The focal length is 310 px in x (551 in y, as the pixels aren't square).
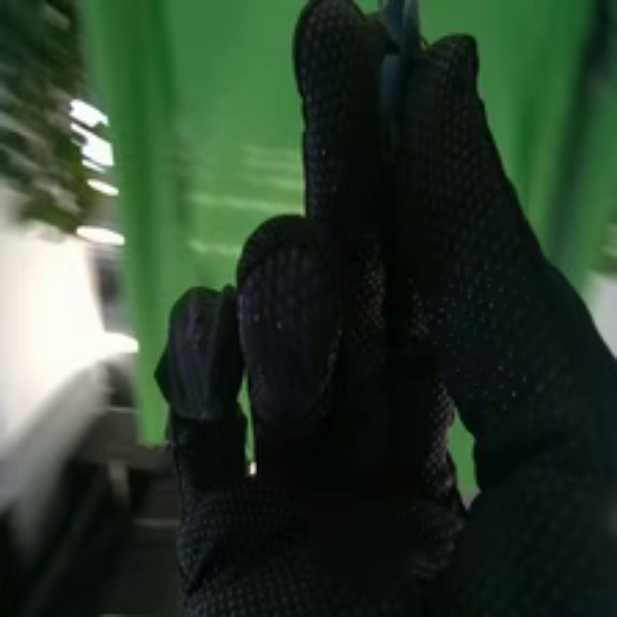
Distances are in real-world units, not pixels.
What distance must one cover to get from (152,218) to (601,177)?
5.230 feet

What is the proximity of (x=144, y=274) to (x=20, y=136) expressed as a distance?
177.6 centimetres

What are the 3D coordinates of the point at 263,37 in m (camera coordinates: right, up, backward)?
(-0.166, 0.519, -1.063)

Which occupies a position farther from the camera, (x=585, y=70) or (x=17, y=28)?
(x=17, y=28)

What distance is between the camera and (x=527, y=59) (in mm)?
1044

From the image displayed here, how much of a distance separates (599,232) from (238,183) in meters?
1.282

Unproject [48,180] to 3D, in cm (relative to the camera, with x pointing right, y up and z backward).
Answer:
(-197.4, 53.1, -231.1)

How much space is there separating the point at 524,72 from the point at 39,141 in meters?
2.957

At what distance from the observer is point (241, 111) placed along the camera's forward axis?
1.114m

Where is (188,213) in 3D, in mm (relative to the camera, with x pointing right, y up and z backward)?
(-472, 200, -1192)

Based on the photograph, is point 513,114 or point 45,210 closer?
point 513,114

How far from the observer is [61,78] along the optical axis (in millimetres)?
2249

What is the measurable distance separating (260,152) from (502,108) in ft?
2.828

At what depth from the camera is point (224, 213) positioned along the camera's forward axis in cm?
119.9

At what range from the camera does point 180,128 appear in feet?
3.670

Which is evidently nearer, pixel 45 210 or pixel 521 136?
pixel 521 136

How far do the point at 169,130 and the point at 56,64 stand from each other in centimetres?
182.6

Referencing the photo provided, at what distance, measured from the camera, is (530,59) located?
104.4cm

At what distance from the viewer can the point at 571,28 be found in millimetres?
1002

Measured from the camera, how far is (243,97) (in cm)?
110.4

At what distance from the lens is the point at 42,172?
89.88 inches
